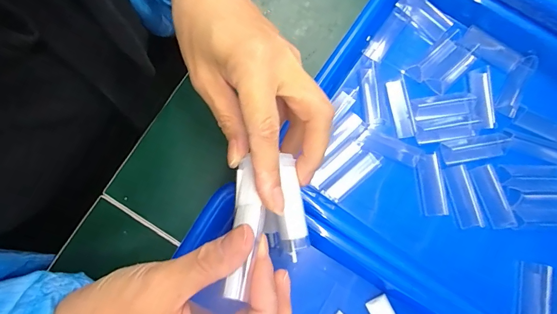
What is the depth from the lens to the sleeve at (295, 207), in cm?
22.7
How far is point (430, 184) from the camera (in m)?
0.298
